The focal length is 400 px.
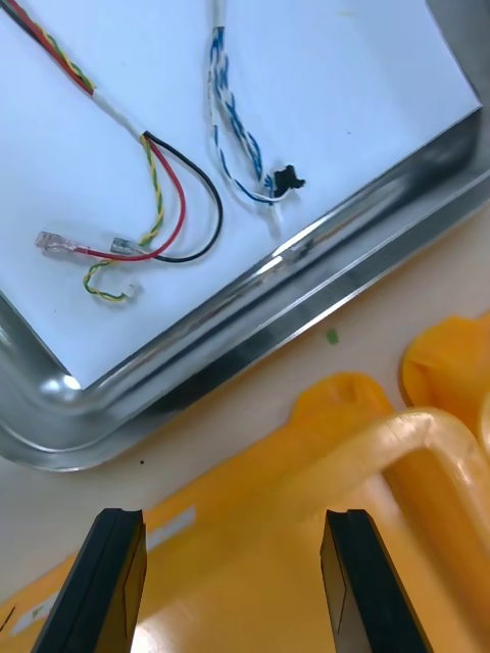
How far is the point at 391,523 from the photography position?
21.8 centimetres

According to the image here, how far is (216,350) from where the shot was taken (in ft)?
0.565

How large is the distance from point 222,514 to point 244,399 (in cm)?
6.5

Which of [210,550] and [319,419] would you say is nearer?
[210,550]

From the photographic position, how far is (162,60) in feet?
0.531

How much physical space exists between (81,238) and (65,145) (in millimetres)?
38

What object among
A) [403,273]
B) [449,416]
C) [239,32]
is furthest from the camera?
[403,273]

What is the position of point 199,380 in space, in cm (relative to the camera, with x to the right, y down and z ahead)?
(-1.5, 2.2, 16.5)

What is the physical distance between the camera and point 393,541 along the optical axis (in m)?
0.220

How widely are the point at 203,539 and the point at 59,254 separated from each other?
0.127 metres

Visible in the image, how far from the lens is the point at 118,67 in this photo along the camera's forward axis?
0.160 m

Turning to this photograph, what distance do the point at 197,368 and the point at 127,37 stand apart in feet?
0.446

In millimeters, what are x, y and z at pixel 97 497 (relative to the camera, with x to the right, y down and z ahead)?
(-68, 84, 196)

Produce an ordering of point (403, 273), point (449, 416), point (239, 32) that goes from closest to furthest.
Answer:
1. point (449, 416)
2. point (239, 32)
3. point (403, 273)

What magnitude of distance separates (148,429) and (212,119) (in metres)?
0.132

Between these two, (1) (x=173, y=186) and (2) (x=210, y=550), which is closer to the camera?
(2) (x=210, y=550)

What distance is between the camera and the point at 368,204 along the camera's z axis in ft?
0.599

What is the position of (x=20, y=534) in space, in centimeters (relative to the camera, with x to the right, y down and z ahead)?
(-10.6, 10.2, 19.6)

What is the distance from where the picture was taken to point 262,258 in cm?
18.2

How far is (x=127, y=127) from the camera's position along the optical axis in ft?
0.542

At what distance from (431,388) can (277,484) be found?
0.099 meters

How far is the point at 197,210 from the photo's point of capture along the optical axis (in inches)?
6.89

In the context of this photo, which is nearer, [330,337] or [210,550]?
[210,550]
